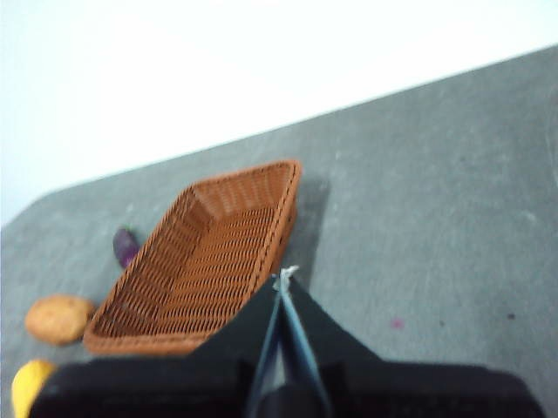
Is the spot at pixel [360, 200] nearer to the camera than the spot at pixel [215, 77], or the other way round? Answer in a sentence.
Between the spot at pixel [215, 77] and the spot at pixel [360, 200], the one more in the foreground is the spot at pixel [360, 200].
Distance from the spot at pixel [43, 337] to the spot at pixel [360, 200]? Answer in cm. Answer in a sentence.
The 3D distance between the spot at pixel [360, 200] and the spot at pixel [43, 337] comes to 41.9 centimetres.
Which is closer to the camera if you compare the spot at pixel [43, 337] and the spot at pixel [211, 150]? Answer in a sentence.
Checking the spot at pixel [43, 337] against the spot at pixel [211, 150], the one with less depth is the spot at pixel [43, 337].
Relative to the camera, is the spot at pixel [289, 173] farther off than the spot at pixel [265, 162]? Write 1 for yes and 0 for no.
0
How far away from the viewer does the spot at pixel [226, 43] sit? Answer in cm. Answer in a sentence.
Measured from the camera, the spot at pixel [226, 43] is 71.4 centimetres away.
Say how far the spot at pixel [211, 150] is from the spot at pixel [215, 77]. Answer in cm. Answer in a sentence.
The direct distance between the spot at pixel [211, 150] and the spot at pixel [215, 77] works out to 15.2 centimetres.
